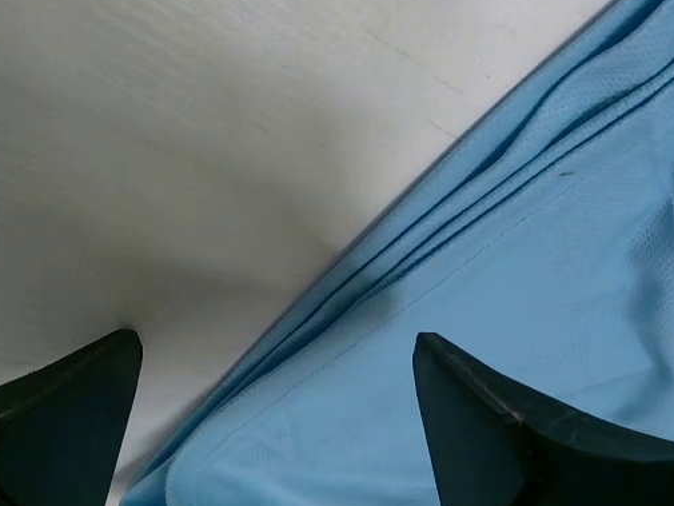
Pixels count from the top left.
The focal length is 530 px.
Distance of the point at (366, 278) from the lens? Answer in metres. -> approximately 0.158 metres
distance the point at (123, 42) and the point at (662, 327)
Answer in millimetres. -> approximately 223 millimetres
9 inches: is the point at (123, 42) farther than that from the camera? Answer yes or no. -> no
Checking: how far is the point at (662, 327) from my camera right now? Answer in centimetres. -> approximately 22.0 centimetres
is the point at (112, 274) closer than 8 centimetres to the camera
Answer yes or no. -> no
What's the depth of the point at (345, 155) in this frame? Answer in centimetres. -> approximately 12.7 centimetres
